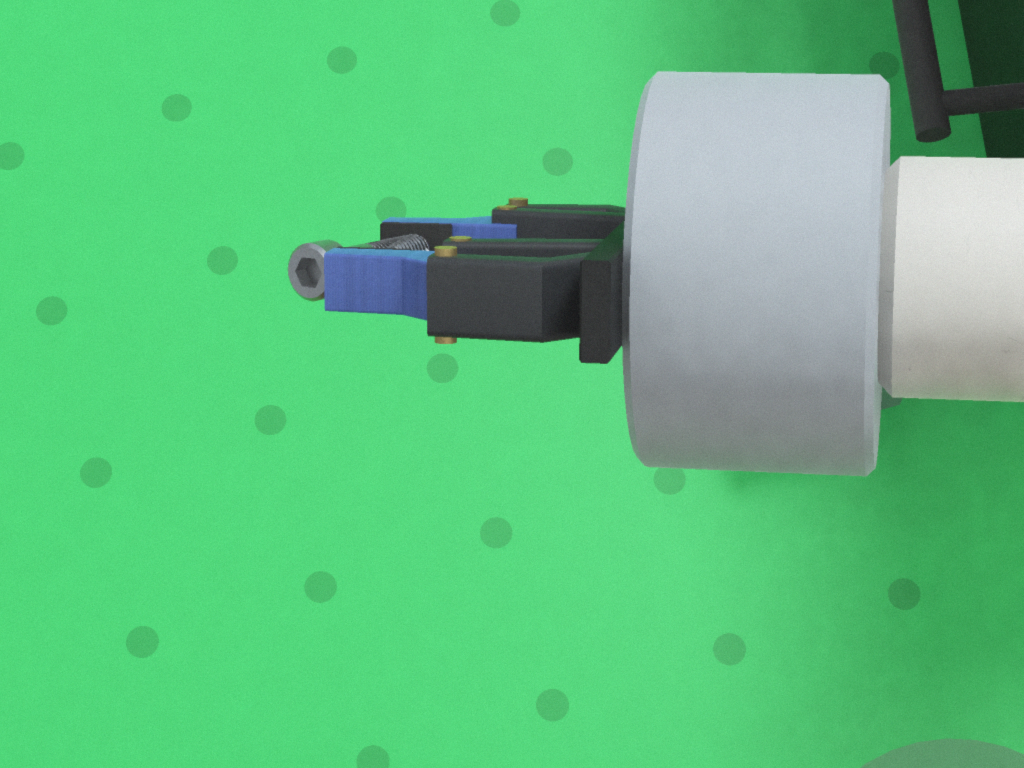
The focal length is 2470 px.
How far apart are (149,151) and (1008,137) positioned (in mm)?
282

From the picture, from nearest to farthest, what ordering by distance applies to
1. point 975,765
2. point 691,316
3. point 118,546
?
point 691,316, point 975,765, point 118,546

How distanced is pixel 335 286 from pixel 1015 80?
33.1 centimetres

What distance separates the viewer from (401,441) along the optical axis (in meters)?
0.79

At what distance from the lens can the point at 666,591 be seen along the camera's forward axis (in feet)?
2.55

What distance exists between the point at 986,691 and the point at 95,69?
0.36 m

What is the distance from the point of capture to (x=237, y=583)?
30.69 inches

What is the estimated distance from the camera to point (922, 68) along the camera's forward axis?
75.2cm

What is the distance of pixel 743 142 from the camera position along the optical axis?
48.8cm

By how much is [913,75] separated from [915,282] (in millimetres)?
275

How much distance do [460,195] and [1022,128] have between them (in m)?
0.18

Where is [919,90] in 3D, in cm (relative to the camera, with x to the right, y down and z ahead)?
(12.4, -8.9, 75.1)

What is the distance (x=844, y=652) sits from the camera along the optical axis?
2.529ft

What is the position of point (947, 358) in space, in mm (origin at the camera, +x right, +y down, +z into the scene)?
(87, -5, 497)

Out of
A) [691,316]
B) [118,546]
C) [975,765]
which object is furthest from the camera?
[118,546]

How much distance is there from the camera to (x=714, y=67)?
0.84 metres

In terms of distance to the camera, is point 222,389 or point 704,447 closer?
point 704,447

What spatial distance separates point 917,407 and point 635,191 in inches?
13.03

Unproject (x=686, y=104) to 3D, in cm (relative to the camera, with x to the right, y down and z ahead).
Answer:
(3.5, -5.6, 49.8)

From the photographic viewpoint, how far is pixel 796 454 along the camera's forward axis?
502 millimetres

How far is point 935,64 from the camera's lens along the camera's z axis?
2.474 ft

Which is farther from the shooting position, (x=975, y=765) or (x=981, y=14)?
(x=981, y=14)
